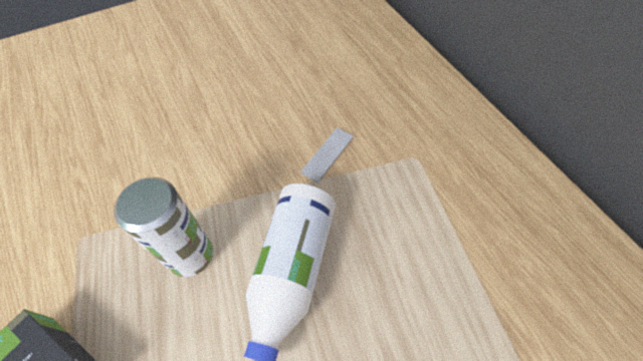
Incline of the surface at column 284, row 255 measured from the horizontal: 2 degrees
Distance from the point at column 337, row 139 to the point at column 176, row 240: 10.0 inches
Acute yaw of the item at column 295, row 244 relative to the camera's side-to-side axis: 76 degrees
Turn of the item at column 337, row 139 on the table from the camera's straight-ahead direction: 33 degrees
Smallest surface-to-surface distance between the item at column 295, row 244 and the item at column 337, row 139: 1.6 inches
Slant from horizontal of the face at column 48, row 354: 0 degrees
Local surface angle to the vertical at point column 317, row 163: 90 degrees
